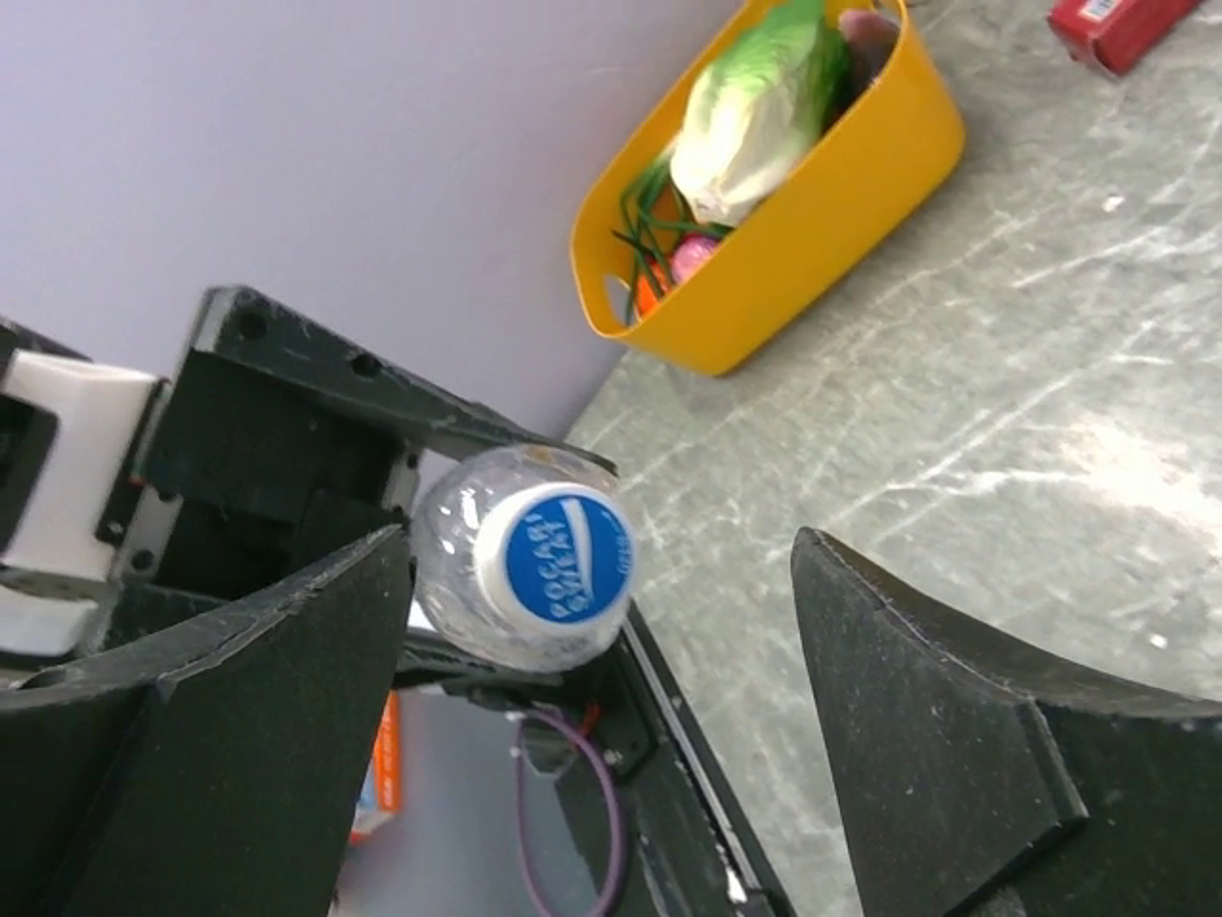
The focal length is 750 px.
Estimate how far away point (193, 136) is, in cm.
57.6
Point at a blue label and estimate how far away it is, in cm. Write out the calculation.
Location: (569, 545)
Edges: (522, 604), (612, 514)
Apparent size = sqrt((612 - 522)^2 + (604 - 514)^2) = 127 px
Physical size ≈ 2.5 cm
Depth = focal length * physical size / apparent size = 750 * 2.5 / 127 = 14.8 cm
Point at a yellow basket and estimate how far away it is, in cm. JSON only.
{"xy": [892, 148], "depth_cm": 49.4}
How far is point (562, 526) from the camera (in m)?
0.15
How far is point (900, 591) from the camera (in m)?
0.11
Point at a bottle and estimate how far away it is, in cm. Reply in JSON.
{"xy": [524, 549], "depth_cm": 14.4}
